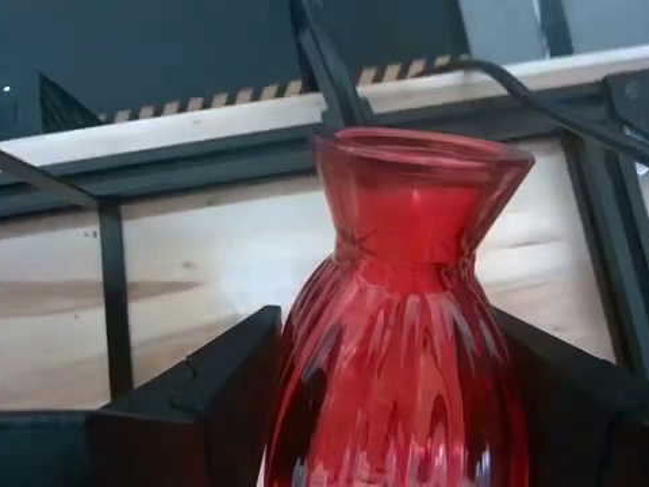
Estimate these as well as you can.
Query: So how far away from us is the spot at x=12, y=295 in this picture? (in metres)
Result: That's 0.224 metres.
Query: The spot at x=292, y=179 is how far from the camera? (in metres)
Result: The depth is 0.226 metres.
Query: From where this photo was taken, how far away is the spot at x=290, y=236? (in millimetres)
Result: It's 222 millimetres away.
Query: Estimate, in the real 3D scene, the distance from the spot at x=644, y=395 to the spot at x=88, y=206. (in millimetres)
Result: Approximately 234 millimetres.
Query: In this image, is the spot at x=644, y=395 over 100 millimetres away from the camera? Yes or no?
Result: No
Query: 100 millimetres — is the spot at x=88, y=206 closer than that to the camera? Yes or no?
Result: No
